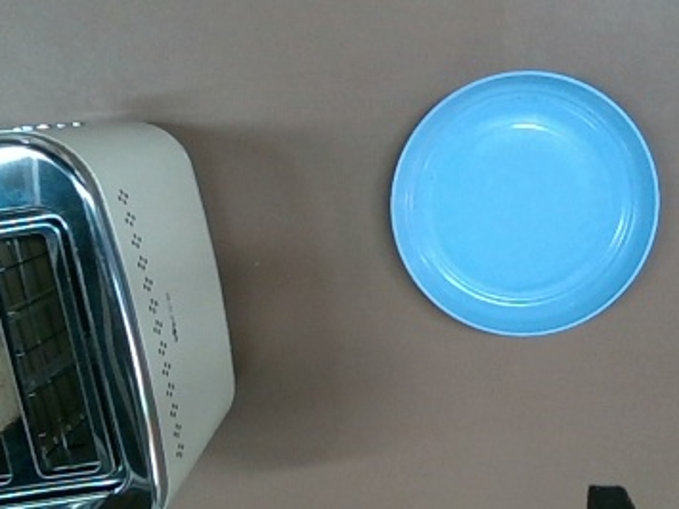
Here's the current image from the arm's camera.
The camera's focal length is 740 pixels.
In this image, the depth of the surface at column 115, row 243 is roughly 422 mm.
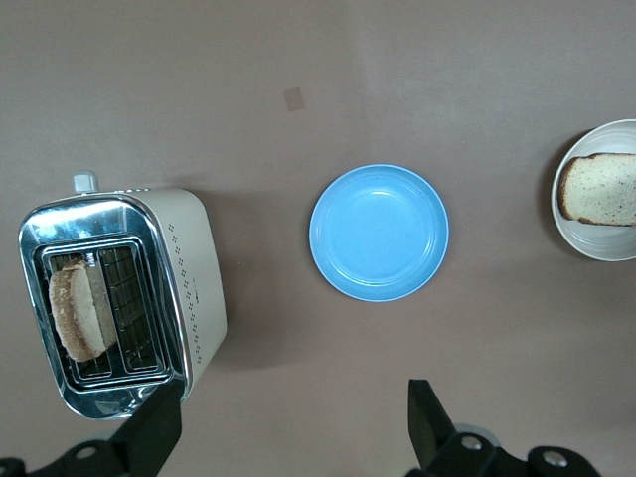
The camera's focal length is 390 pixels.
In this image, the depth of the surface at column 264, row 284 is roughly 588 mm.
